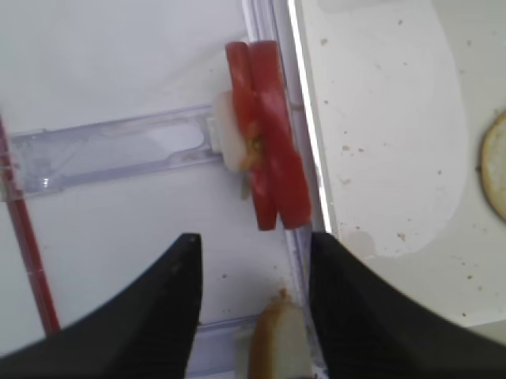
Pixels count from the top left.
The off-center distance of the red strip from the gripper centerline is 14.5cm to the left.
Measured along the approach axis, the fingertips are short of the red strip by 11.4cm.
